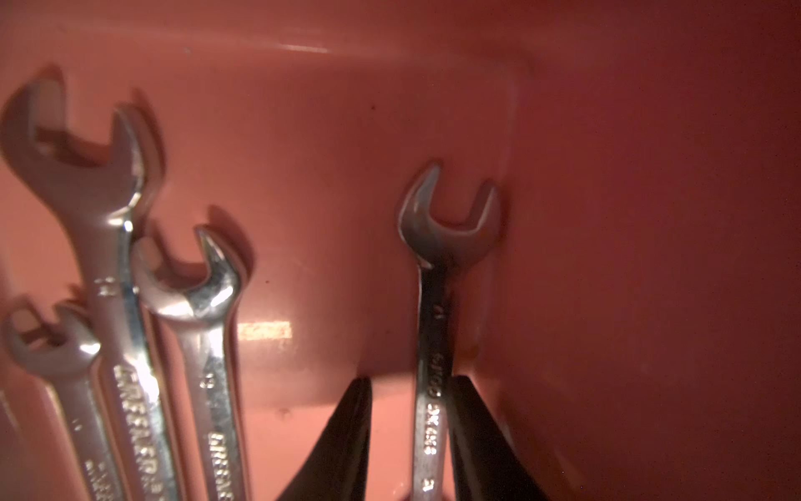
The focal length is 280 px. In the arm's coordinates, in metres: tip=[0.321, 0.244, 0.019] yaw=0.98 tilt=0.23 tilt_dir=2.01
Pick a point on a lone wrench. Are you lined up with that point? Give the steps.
Lone wrench: at (428, 329)
Spot straight below the gripper: (412, 405)
Offset right in the image ≈ 0.004 m
Offset up in the image ≈ 0.026 m
Image right, in the arm's axes = (cos(yaw), sin(yaw)) = (cos(0.98), sin(0.98)) = (0.557, 0.830)
Image up, in the arm's axes = (-sin(yaw), cos(yaw)) = (-0.830, 0.557)
Move = offset right · image right + offset up · image up = 0.004 · (0.557, 0.830) + 0.026 · (-0.830, 0.557) = (-0.019, 0.018) m
New position = tip + move = (0.321, 0.244) + (-0.019, 0.018) = (0.302, 0.262) m
Distance to move = √((-0.019)² + 0.018²) = 0.026 m
Lined up (within 0.02 m)? 0.026 ≥ 0.02, so no
